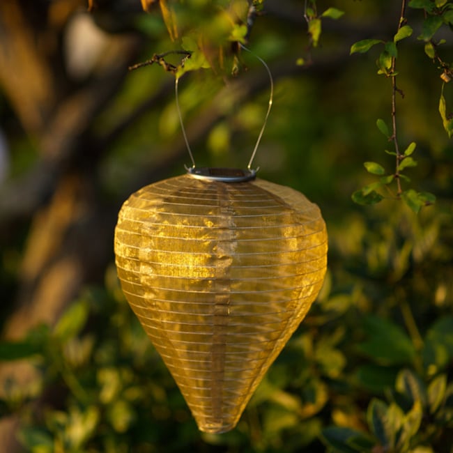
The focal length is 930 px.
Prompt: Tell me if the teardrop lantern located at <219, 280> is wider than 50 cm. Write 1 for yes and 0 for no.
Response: 0

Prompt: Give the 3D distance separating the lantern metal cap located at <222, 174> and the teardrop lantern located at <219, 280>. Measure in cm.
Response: 16.3 cm

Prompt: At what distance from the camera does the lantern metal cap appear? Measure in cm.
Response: 111.7 cm

